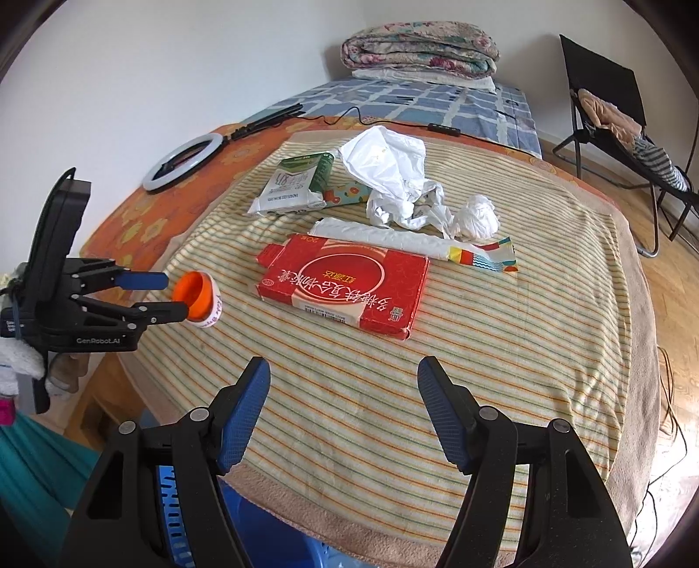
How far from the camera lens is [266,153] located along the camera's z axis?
478mm

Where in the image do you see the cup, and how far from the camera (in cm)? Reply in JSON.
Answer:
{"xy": [197, 297], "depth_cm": 25.1}

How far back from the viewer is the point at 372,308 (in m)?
0.203

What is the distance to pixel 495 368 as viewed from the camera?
179mm

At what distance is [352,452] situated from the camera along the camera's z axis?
16.2cm

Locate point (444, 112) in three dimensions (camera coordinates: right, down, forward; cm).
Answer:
(28.2, -49.8, 59.4)

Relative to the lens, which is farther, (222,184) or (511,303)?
(222,184)

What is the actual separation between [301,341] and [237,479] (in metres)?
0.129

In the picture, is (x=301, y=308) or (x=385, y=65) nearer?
(x=301, y=308)

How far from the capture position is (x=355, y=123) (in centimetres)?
51.6

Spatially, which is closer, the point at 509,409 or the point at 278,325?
the point at 509,409

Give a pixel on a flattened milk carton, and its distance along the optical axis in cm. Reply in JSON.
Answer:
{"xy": [297, 186], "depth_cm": 28.7}

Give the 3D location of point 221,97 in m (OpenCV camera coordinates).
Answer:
(-0.430, -0.677, 0.692)

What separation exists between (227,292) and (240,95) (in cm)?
92.0

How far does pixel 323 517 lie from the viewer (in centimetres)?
13.8

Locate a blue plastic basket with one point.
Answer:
(262, 524)

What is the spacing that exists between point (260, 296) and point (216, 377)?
0.283 feet

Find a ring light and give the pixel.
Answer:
(184, 162)

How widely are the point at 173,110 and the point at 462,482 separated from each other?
1.021 metres

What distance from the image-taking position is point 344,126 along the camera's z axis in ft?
1.680

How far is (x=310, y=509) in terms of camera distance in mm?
142

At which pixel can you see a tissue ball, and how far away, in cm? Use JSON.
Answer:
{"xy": [479, 216], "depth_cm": 22.4}

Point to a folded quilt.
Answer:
(420, 48)
